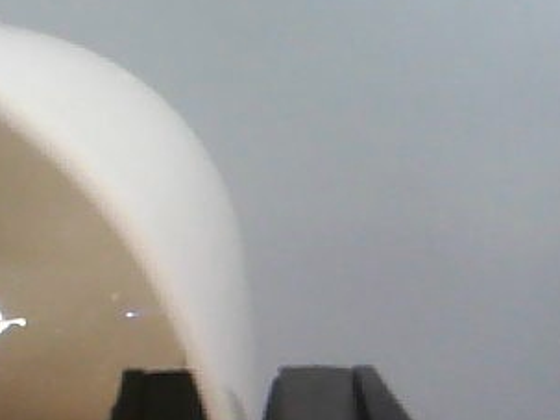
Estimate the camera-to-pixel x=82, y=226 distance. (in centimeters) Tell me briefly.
Along the camera's viewing axis, pixel x=82, y=226 is 17.1 cm out.

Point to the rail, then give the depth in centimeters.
No rail in view, so I can't say.

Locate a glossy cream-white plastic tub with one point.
x=121, y=143

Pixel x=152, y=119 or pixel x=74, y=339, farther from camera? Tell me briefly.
Of pixel x=152, y=119 and pixel x=74, y=339, the one with the larger depth is pixel x=152, y=119.

